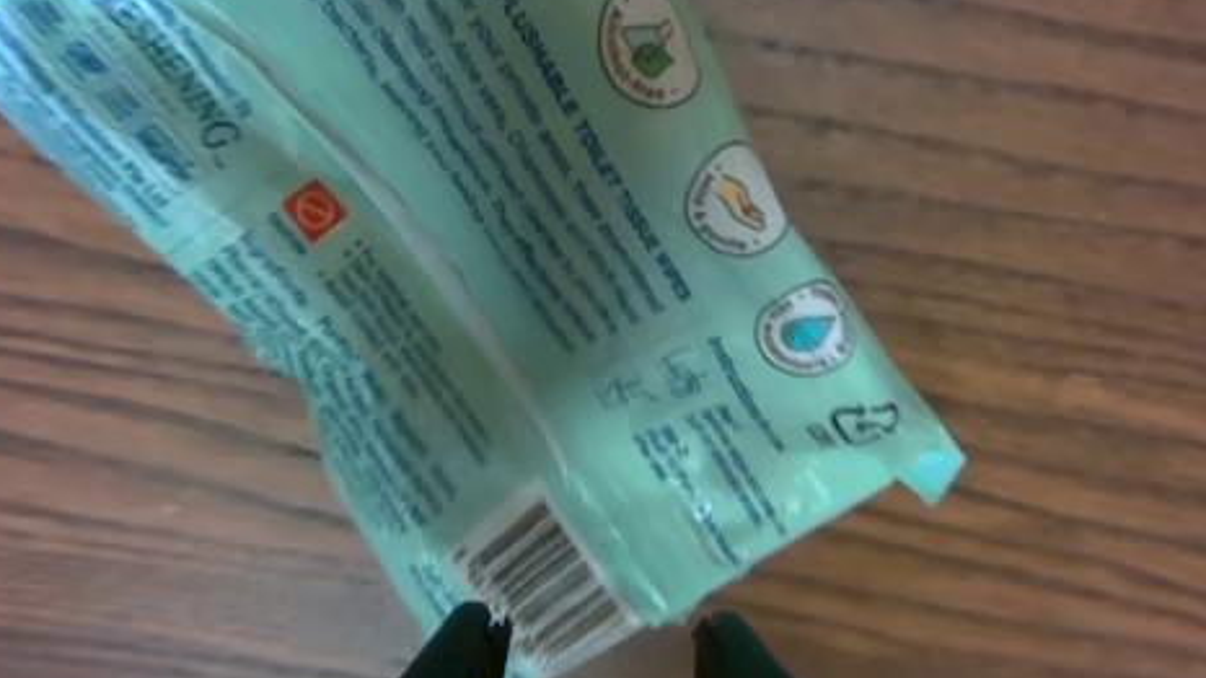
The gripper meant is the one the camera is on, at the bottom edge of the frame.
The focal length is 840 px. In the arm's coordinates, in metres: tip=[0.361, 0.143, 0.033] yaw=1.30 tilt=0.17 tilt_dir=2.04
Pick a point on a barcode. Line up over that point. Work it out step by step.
Barcode: pixel (529, 568)
Where the gripper would land: (598, 529)
Gap right in the picture ≈ -0.010 m
Gap up in the picture ≈ -0.006 m
Picture right, in the arm's axes = (cos(yaw), sin(yaw)) = (cos(1.30), sin(1.30)) = (0.267, 0.964)
Picture up, in the arm's axes = (-sin(yaw), cos(yaw)) = (-0.964, 0.267)
Move = gap right × picture right + gap up × picture up = -0.010 × (0.267, 0.964) + (-0.006) × (-0.964, 0.267) = (0.003, -0.011) m
New position = tip + move = (0.361, 0.143) + (0.003, -0.011) = (0.364, 0.132) m
Length of the move = √(0.003² + (-0.011)²) = 0.011 m
Lined up already (within 0.02 m)? 0.011 < 0.02, so yes
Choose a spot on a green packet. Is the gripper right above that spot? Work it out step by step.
Green packet: pixel (366, 78)
Where the gripper would land: (598, 529)
Gap right in the picture ≈ -0.027 m
Gap up in the picture ≈ 0.061 m
Picture right, in the arm's axes = (cos(yaw), sin(yaw)) = (cos(1.30), sin(1.30)) = (0.267, 0.964)
Picture up, in the arm's axes = (-sin(yaw), cos(yaw)) = (-0.964, 0.267)
Move = gap right × picture right + gap up × picture up = -0.027 × (0.267, 0.964) + 0.061 × (-0.964, 0.267) = (-0.066, -0.010) m
New position = tip + move = (0.361, 0.143) + (-0.066, -0.010) = (0.295, 0.133) m
Length of the move = √((-0.066)² + (-0.010)²) = 0.067 m
Lined up (within 0.02 m)? 0.067 ≥ 0.02, so no
